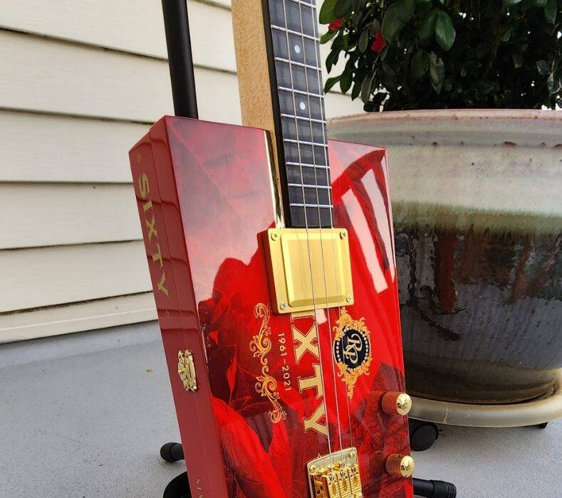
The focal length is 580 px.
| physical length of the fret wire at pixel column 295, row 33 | 3.9 cm. |
